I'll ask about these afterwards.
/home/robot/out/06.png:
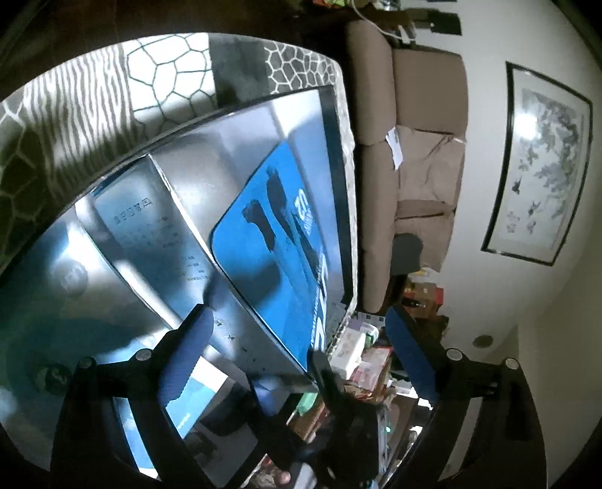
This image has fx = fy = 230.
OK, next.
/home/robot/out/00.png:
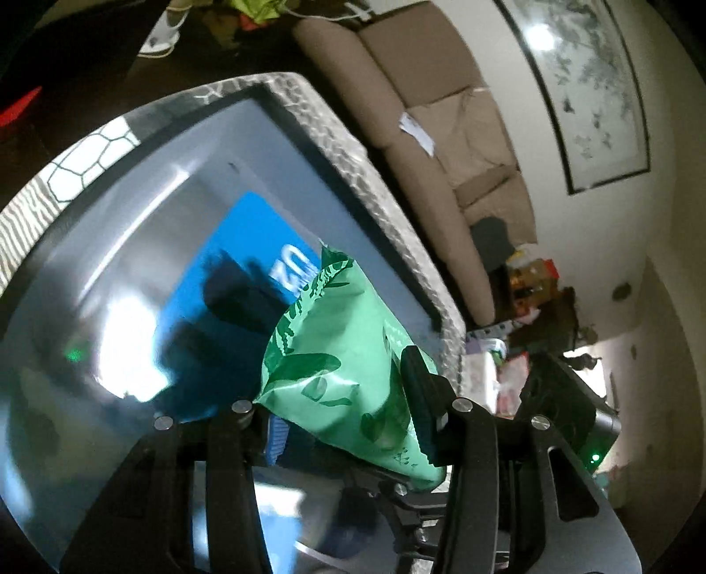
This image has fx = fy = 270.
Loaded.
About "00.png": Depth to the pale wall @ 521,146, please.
about 4.7 ft
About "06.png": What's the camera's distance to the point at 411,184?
about 4.7 ft
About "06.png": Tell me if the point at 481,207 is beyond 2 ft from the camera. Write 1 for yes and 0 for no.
1
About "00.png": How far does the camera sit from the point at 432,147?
about 3.8 ft
